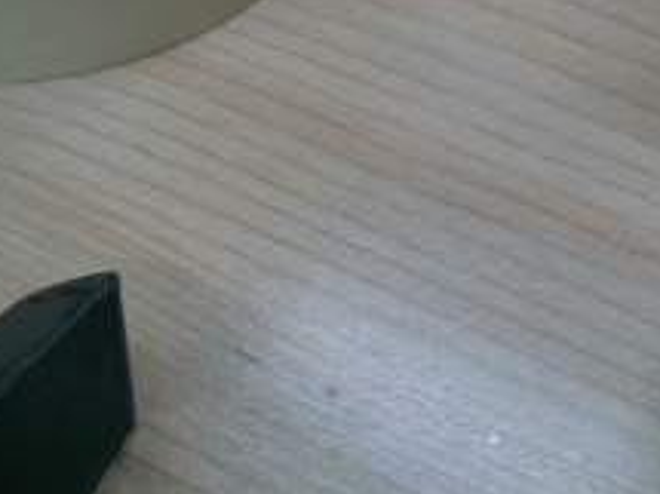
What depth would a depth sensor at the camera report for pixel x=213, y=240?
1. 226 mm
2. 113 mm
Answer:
2
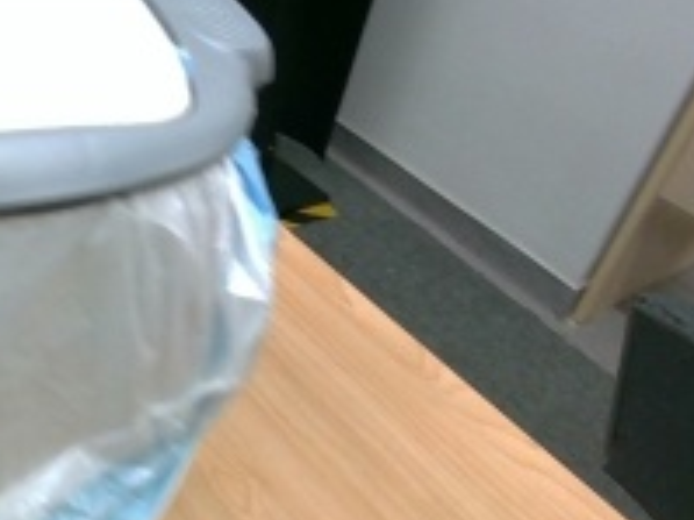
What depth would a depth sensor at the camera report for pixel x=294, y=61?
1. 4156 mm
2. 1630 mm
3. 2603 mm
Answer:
2
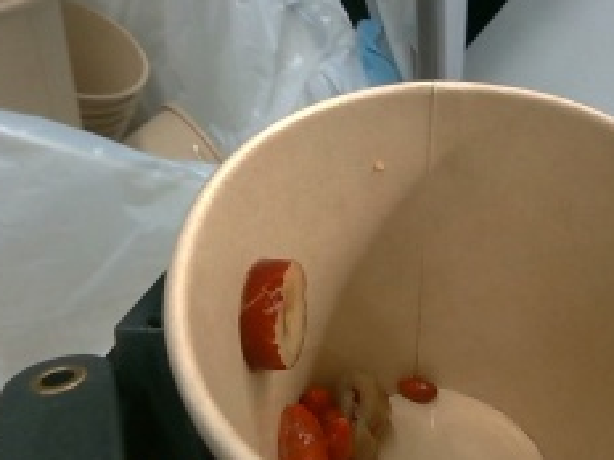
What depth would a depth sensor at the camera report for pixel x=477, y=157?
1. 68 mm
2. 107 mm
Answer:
2
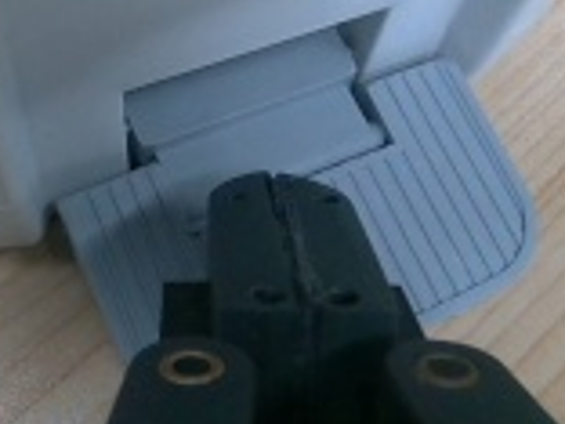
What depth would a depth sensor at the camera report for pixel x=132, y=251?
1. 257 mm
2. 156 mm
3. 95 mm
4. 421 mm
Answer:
3
